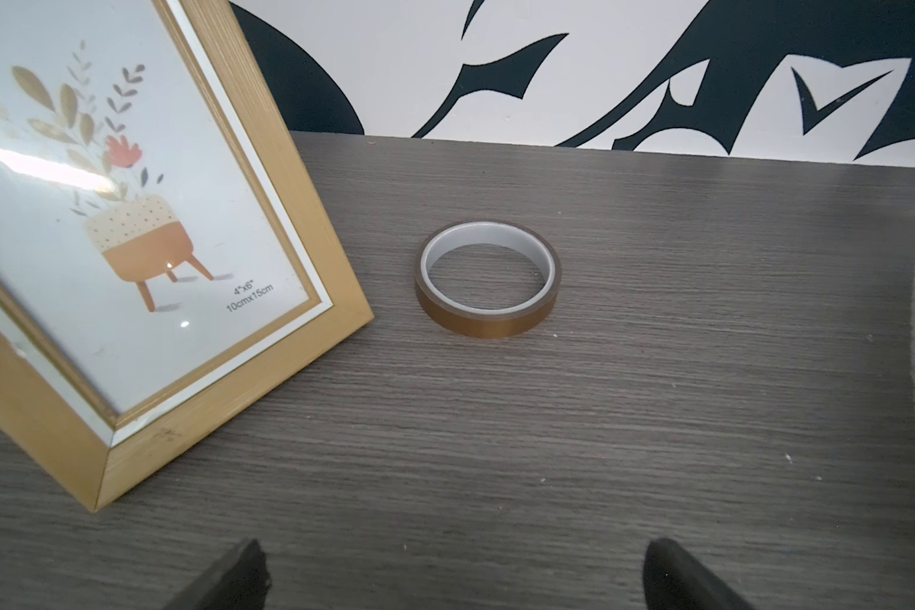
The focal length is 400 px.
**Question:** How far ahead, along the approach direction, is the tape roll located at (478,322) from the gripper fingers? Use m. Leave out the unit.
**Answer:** 0.137

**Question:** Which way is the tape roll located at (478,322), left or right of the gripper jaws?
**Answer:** right

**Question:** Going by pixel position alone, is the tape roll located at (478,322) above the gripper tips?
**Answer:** yes

